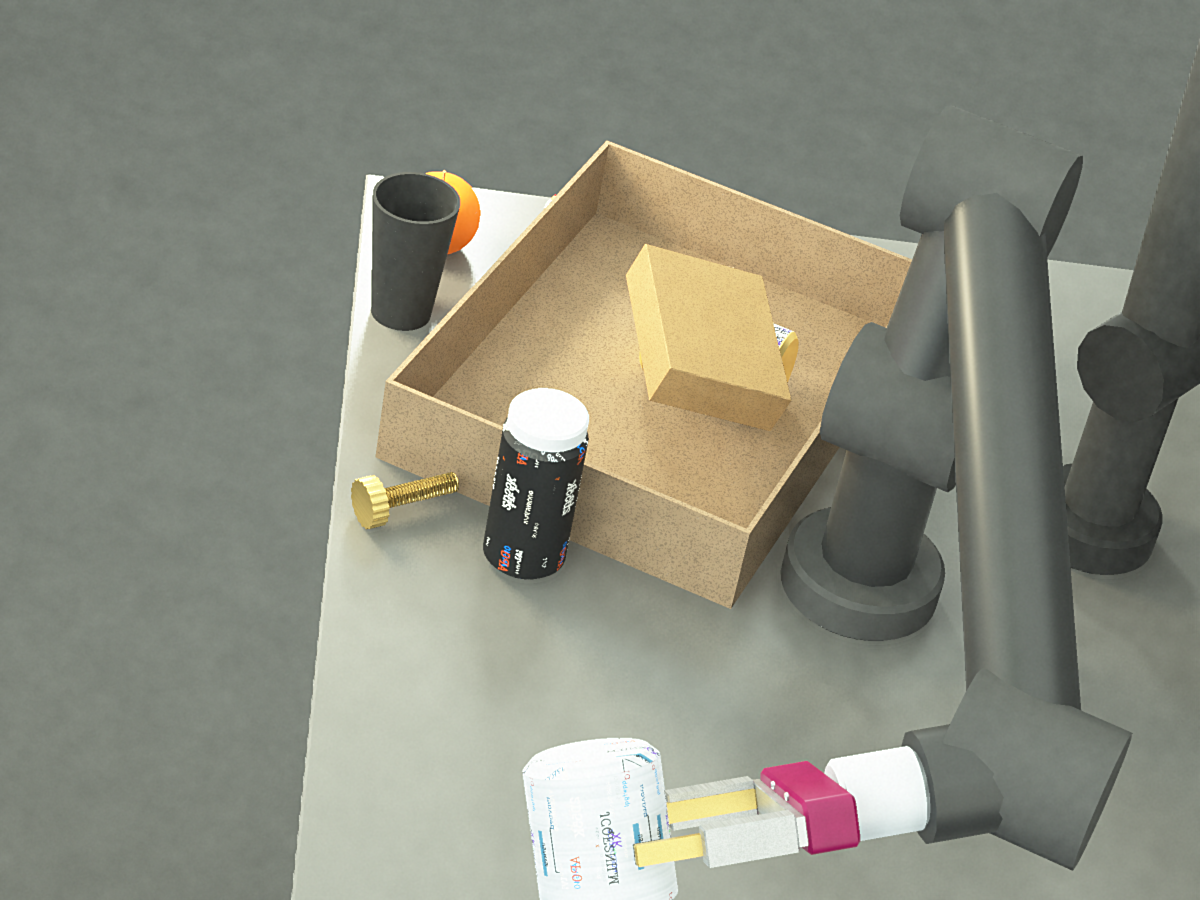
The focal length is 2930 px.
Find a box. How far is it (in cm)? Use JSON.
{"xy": [707, 338], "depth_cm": 224.8}
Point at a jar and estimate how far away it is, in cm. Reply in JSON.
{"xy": [536, 484], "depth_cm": 209.5}
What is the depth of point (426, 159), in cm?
376.1
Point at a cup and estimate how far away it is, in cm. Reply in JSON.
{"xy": [409, 246], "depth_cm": 230.4}
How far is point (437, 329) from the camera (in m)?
2.252
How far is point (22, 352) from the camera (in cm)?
334.0
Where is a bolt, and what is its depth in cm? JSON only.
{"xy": [382, 499], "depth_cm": 215.5}
